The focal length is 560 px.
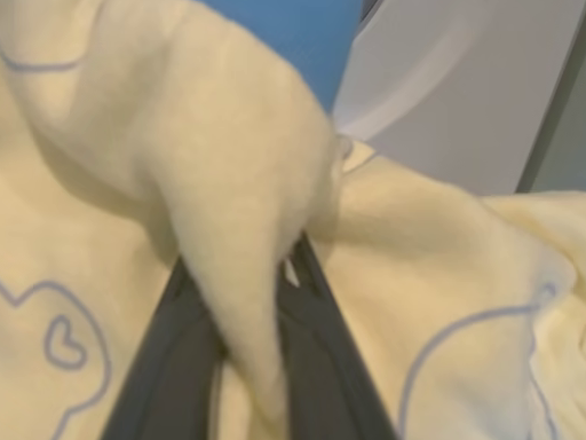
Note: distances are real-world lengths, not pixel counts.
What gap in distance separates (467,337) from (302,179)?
0.128 feet

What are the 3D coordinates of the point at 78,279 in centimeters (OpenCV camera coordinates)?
(-3.6, 1.0, 9.3)

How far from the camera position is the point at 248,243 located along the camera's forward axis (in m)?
0.077

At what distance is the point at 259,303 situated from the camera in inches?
3.04

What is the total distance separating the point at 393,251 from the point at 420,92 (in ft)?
1.249

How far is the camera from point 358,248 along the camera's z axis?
10.0 centimetres

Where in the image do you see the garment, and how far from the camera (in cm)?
(116, 196), 9.4 cm

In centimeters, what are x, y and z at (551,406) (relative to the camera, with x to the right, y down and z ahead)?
(5.4, 3.9, 12.6)

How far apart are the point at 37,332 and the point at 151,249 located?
0.93 inches

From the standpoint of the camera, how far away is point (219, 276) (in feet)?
0.251

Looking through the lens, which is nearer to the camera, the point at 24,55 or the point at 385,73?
the point at 24,55

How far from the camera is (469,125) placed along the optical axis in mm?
482

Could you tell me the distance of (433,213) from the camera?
98 mm

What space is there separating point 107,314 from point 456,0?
39.8cm

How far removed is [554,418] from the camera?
12.6 centimetres

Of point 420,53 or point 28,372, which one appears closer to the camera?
point 28,372

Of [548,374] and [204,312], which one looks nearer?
[204,312]

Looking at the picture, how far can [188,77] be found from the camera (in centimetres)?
7.6
